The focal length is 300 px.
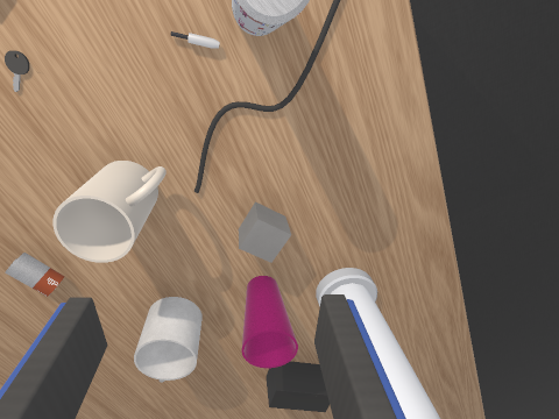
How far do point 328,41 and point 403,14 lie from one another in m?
0.077

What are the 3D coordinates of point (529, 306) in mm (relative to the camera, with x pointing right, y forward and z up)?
(1154, 1549, -457)

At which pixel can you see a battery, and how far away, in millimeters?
(35, 274), 366 millimeters

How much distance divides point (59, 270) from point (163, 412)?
0.376m

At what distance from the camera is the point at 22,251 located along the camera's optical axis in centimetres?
37.8

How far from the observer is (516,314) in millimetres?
1566

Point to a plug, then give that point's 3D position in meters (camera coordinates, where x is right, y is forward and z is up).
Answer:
[198, 40], at (-0.083, 0.293, 0.170)

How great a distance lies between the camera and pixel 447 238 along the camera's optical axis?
1.521 ft

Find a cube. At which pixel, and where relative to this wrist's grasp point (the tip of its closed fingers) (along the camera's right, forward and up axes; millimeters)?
(263, 233), offset (1, 268, 7)

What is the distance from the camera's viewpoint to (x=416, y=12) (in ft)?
2.948

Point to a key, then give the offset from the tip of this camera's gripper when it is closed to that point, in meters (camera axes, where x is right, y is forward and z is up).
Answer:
(16, 66), offset (-0.249, 0.186, 0.183)

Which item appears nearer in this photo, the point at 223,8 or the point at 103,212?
the point at 223,8

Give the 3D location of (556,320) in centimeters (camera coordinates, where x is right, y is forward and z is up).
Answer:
(132.5, 162.0, -54.1)

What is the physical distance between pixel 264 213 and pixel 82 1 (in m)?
0.289

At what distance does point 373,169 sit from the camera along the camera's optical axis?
15.60 inches

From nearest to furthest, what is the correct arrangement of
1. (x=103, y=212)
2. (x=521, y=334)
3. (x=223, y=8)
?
(x=223, y=8)
(x=103, y=212)
(x=521, y=334)

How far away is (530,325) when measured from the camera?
1.615 meters

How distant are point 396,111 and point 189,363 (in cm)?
43.8

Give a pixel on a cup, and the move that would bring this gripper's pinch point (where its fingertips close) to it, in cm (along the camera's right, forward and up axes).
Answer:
(264,319), offset (0.2, 27.2, -9.9)

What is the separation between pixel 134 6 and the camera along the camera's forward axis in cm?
27.8

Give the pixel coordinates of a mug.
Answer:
(101, 221)

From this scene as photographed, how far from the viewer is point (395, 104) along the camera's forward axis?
1.188ft
